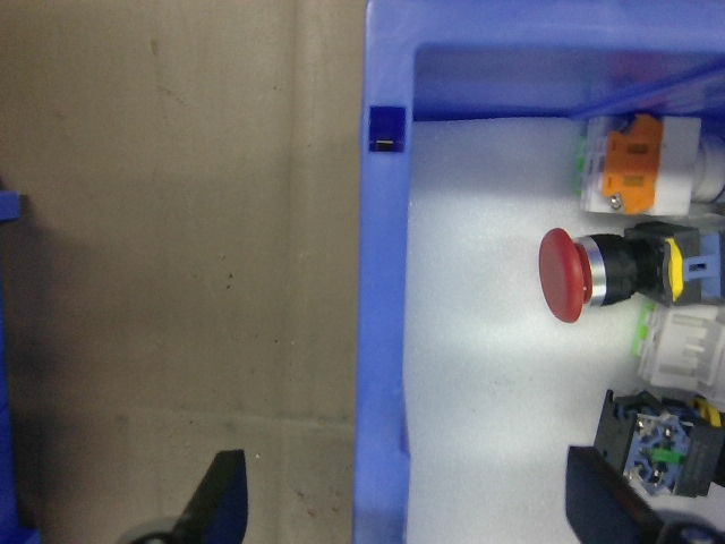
camera to the point at column 87, row 144 distance pls 251mm
depth from camera for the point at column 57, row 373 274mm
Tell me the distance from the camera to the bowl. No bowl visible
Is the red mushroom button less than 100mm out from the lens? Reply YES or NO. NO
